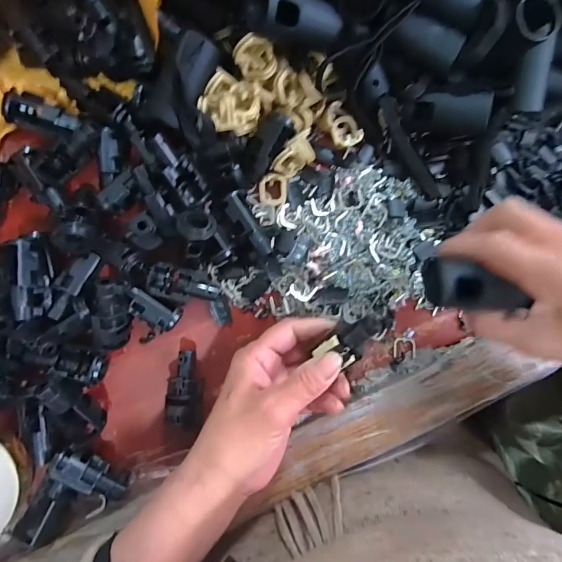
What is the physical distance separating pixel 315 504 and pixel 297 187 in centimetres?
23.0

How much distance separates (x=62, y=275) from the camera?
26.0cm

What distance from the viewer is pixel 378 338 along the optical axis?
31.3 cm

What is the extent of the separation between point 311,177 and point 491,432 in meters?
0.37

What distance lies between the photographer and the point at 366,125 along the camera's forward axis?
284mm

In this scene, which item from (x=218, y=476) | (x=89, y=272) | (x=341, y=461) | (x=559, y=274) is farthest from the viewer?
(x=341, y=461)

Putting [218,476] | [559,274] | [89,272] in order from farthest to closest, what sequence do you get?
[89,272] → [218,476] → [559,274]

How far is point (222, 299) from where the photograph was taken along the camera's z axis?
0.29 meters

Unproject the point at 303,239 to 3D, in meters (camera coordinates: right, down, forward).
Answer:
(0.018, -0.034, 0.290)

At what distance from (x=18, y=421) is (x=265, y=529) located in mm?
188

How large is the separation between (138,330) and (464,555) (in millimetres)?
238

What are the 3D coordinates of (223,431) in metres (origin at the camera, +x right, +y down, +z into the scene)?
(-0.032, 0.084, 0.216)

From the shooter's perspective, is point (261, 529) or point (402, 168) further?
point (402, 168)

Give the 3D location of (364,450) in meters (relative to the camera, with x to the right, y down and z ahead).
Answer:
(0.065, 0.128, 0.294)

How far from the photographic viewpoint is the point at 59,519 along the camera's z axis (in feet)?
0.88

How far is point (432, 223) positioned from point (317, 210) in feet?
0.32

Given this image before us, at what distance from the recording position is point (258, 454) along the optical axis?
213 mm

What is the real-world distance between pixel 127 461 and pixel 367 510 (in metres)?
0.17

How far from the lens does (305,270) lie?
0.29m

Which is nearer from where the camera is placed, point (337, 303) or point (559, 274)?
point (559, 274)

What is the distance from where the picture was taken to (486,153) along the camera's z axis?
28.3 cm

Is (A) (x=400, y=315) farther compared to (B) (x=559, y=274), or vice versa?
(A) (x=400, y=315)

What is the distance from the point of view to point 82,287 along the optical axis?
0.26m
